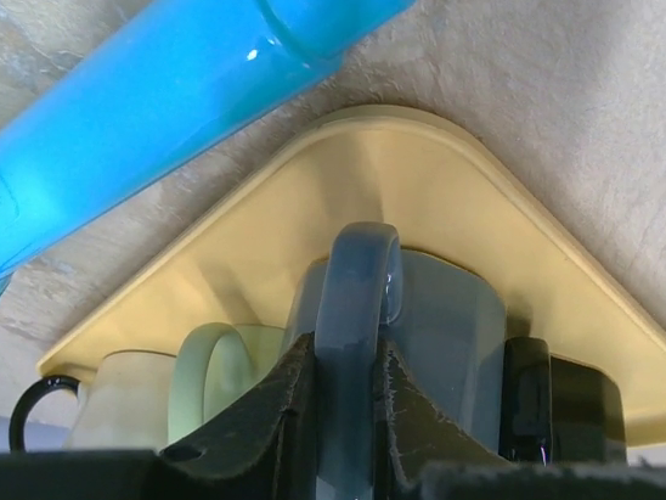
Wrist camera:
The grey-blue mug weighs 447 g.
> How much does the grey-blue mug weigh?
447 g
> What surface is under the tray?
It sits on a mottled grey, stone-like surface.
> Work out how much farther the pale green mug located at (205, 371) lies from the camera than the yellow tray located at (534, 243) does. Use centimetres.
3.3
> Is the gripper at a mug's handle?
Yes, its fingers are on either side of a mug's handle.
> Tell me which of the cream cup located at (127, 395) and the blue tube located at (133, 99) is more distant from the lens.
cream cup
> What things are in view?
There are cream, pale green, grey-blue and black mugs in a yellowish tray, a bright blue cylindrical object, and a dark gripper.
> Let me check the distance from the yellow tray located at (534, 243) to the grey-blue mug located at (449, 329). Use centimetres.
3.9
